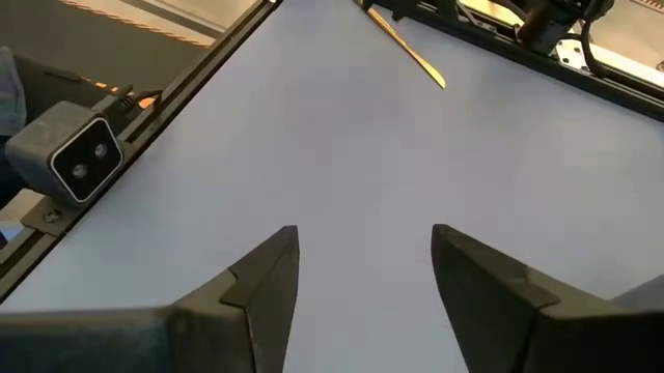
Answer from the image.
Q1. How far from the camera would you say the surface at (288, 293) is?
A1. Approximately 8.6 centimetres.

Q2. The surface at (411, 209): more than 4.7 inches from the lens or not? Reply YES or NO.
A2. YES.

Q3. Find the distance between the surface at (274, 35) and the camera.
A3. Approximately 38.9 centimetres.

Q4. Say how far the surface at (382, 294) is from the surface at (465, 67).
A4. Approximately 34.9 centimetres.

